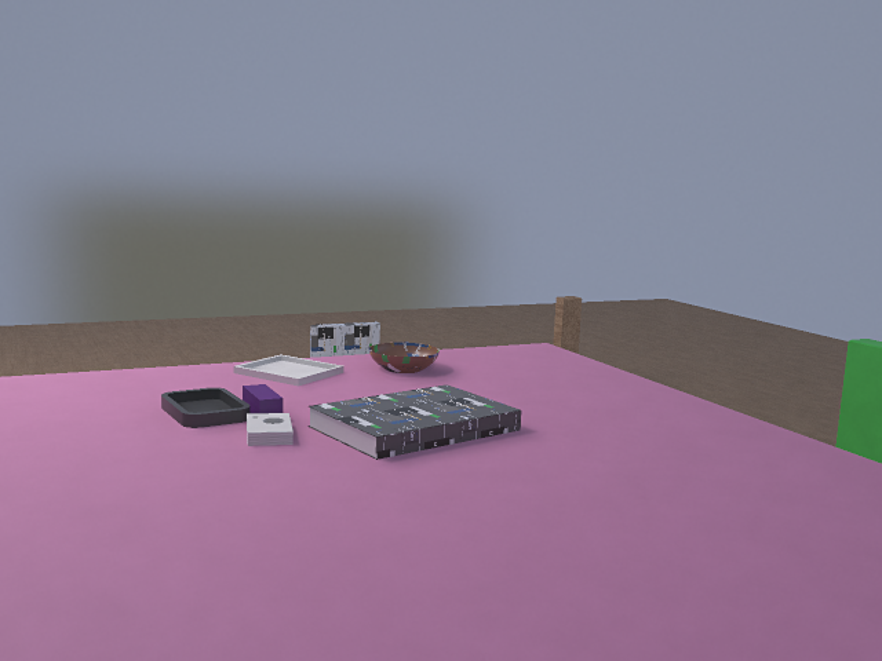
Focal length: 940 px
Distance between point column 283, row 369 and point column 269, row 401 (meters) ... 0.278
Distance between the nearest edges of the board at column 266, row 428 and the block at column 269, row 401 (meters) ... 0.016
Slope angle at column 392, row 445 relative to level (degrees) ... 90
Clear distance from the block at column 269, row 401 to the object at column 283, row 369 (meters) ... 0.113
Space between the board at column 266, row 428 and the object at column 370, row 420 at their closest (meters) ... 0.023
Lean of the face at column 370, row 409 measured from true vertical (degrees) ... 90
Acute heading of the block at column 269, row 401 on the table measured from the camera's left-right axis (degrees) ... 63
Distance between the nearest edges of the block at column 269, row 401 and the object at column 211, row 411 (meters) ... 0.006
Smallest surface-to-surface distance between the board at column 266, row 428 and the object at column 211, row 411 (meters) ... 0.018
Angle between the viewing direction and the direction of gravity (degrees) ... 79
